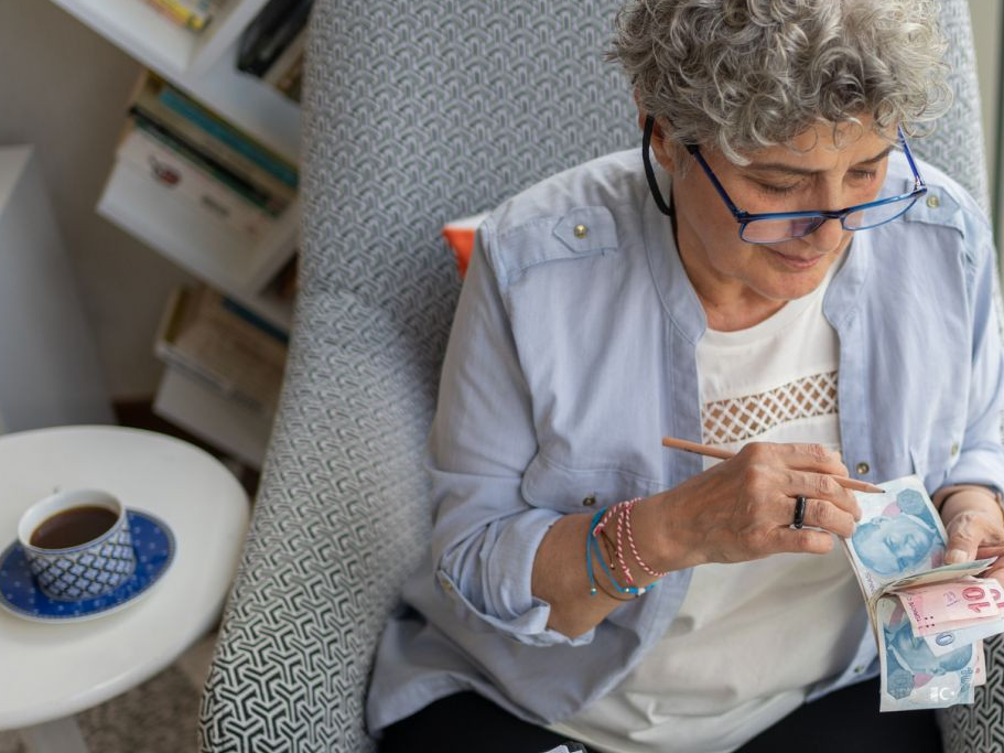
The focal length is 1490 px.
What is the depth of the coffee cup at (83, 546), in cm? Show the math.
Edge pixels: (17, 541), (133, 541)
Real size ≈ 11.7 cm
Apparent size = 133 − 17 = 116 px
Distance from the camera = focal length × real size / apparent size = 1490 × 11.7 / 116 = 150.3 cm
